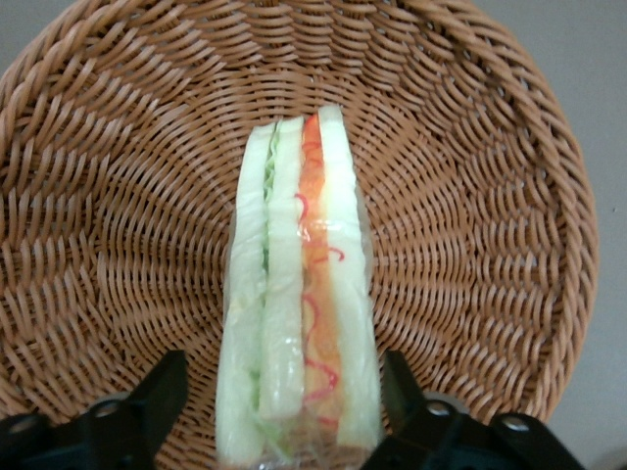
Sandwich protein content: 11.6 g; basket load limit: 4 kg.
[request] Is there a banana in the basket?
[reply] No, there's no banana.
[request] How far does the camera sit from the sandwich at 298,294 (inches)? Number only.
[reply] 5.1
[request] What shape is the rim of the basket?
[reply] Round
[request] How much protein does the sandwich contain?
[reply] The sandwich contains 11.6 g of protein.
[request] the depth at the surface at 429,182 (inches)? Number only.
[reply] 8.3
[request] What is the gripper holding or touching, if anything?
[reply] The gripper's jaws are on either side of the wrapped sandwich, but it isn't clear whether they are touching it.
